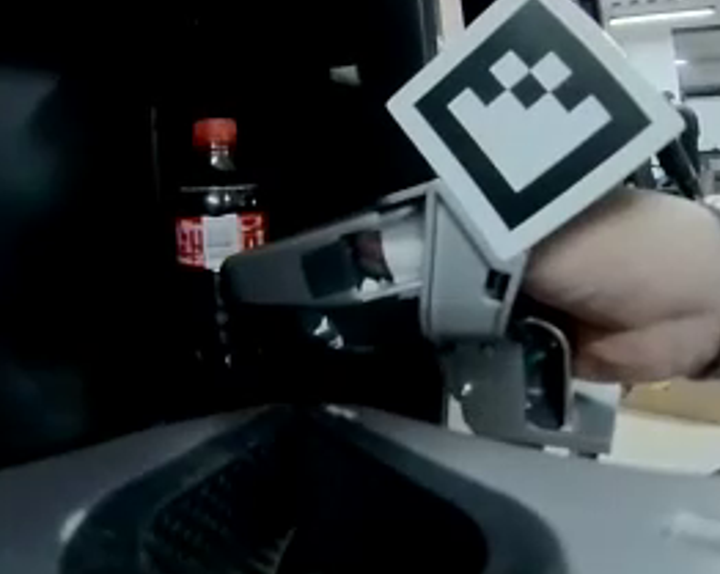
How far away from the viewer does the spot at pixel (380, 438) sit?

9.3 centimetres

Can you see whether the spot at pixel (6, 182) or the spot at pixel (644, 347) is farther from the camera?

The spot at pixel (6, 182)

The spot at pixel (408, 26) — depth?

23.3 centimetres

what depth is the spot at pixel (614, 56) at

9.9 centimetres

